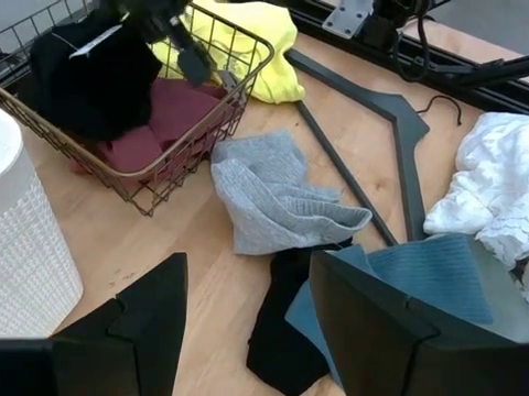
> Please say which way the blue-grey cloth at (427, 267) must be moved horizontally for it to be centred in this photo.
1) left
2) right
1) left
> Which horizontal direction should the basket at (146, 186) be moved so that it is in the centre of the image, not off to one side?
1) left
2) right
2) right
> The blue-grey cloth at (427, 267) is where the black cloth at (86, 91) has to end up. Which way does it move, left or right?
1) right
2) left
1) right
